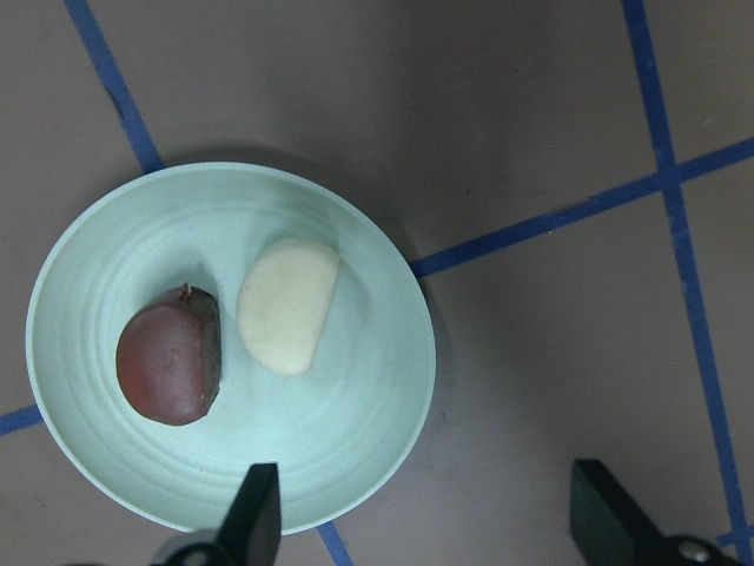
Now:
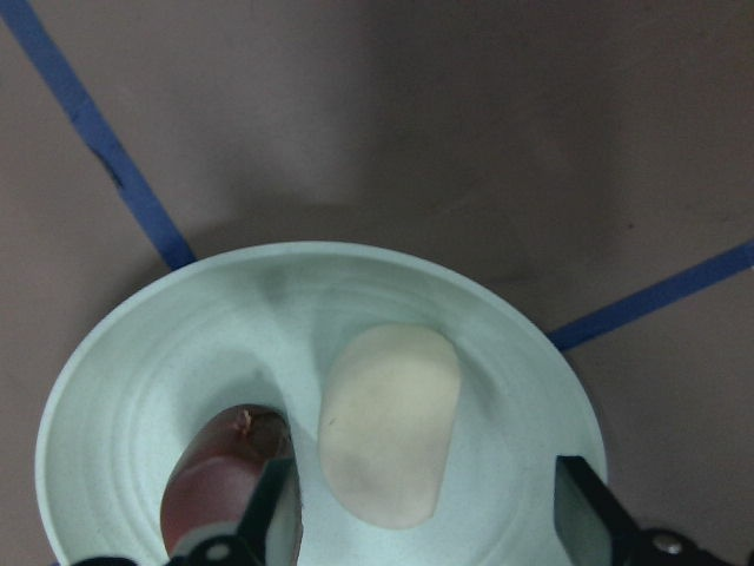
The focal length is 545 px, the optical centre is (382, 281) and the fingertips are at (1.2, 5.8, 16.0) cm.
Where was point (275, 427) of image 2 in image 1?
[208, 302]
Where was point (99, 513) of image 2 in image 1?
[66, 359]
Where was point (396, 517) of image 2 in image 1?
[285, 363]
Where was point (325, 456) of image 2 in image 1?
[240, 316]
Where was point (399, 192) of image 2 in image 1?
[314, 147]
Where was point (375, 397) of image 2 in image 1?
[277, 273]
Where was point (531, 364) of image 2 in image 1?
[393, 277]
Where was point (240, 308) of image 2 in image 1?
[194, 215]
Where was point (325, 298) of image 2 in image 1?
[256, 216]
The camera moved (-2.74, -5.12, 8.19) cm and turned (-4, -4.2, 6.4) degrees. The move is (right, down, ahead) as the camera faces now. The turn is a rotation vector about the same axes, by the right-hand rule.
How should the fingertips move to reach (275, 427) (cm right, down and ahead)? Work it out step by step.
In image 1: (208, 302)
Lens distortion: small
Without the rotation = (208, 302) rotated by (4, 4.2, -6.4) degrees = (252, 281)
Disparity in y = 281 - 427 = -146 px
Pixels from centre = 281 - 281 = 0 px
Depth = (focal length · move down - pixels from centre · move ahead) / disparity = (545 · (-5.12) - 0 · 8.19) / (-146) = (-2790.4 - 0) / (-146) = -2790.4 / (-146) = 19.1 cm
Right of the camera = (x - centre x) · depth / focal length = (275 - 382) · 19.1 / 545 = -3.7 cm
Down from the camera = (y - centre y) · depth / focal length = (427 - 281) · 19.1 / 545 = 5.1 cm
Offset = (right, down, depth) - fingertips = (-3.7, 5.1, 19.1) - (1.2, 5.8, 16.0) = (-4.9, -0.7, 3.1) cm
Between the fingers? no
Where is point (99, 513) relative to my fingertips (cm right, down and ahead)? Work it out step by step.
In image 1: (66, 359)
Lens distortion: small
Without the rotation = (66, 359) rotated by (4, 4.2, -6.4) degrees = (128, 349)
Disparity in y = 349 - 513 = -164 px
Pixels from centre = 349 - 281 = 68 px
Depth = (focal length · move down - pixels from centre · move ahead) / disparity = (545 · (-5.12) - 68 · 8.19) / (-164) = (-2790.4 - 556.92) / (-164) = -3347.32 / (-164) = 20.4 cm
Right of the camera = (x - centre x) · depth / focal length = (99 - 382) · 20.4 / 545 = -10.6 cm
Down from the camera = (y - centre y) · depth / focal length = (513 - 281) · 20.4 / 545 = 8.7 cm
Offset = (right, down, depth) - fingertips = (-10.6, 8.7, 20.4) - (1.2, 5.8, 16.0) = (-11.8, 2.9, 4.4) cm
Between the fingers? no
